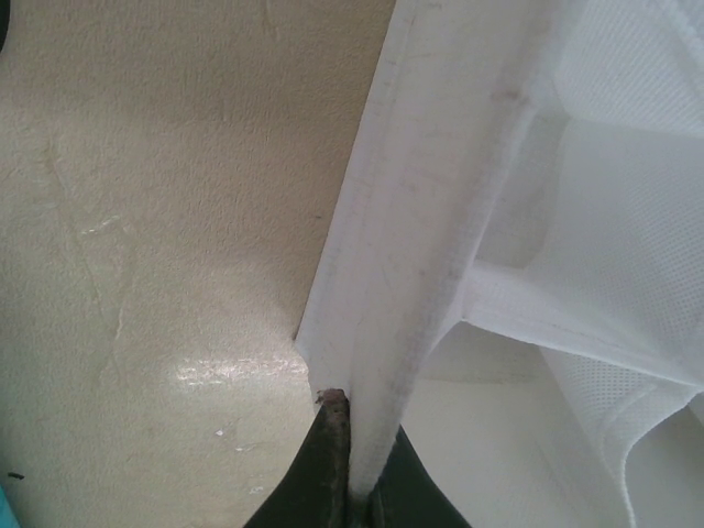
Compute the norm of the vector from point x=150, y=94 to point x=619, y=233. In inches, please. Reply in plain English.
approx 6.7 inches
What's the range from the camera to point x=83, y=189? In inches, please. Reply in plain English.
Around 4.9 inches.
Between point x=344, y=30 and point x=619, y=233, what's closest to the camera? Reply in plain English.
Point x=344, y=30, by the look of it.
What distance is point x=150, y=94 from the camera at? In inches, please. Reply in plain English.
The camera is 4.7 inches from point x=150, y=94.
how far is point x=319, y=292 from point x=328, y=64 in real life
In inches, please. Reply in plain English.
roughly 3.0 inches
